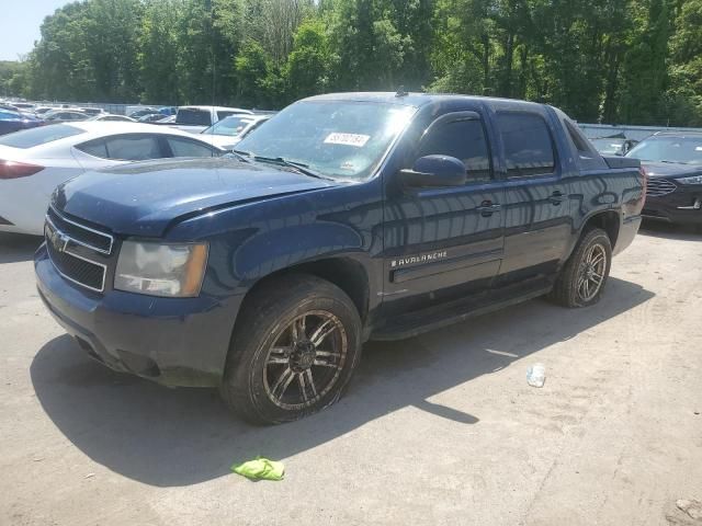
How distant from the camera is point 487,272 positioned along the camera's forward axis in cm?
457

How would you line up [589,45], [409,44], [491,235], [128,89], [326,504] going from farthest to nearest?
[128,89], [409,44], [589,45], [491,235], [326,504]

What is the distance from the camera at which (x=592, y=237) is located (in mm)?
5738

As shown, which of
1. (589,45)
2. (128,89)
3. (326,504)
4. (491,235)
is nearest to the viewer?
(326,504)

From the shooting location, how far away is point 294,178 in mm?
3607

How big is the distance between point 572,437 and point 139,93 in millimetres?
75774

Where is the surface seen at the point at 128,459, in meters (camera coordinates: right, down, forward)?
(-1.10, 0.98, 3.09)

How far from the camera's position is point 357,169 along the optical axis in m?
3.80

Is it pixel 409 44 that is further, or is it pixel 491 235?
pixel 409 44

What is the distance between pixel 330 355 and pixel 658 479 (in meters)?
1.85

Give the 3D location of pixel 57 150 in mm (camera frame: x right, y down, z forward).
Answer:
(-3178, -1218, 6727)

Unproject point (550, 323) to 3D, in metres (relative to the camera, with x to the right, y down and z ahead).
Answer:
(1.76, 0.54, 5.49)

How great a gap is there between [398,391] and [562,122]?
2933 mm

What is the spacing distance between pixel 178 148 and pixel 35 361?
402 cm

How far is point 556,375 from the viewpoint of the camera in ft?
14.5

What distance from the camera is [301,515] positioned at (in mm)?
2758

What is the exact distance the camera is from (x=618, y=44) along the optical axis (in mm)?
34250

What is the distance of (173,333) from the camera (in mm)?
2949

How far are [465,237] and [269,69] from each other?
4497 centimetres

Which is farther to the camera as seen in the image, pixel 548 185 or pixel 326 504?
pixel 548 185

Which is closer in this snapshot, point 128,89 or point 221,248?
point 221,248

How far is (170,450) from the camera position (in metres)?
3.20

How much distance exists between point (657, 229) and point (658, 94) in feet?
82.7
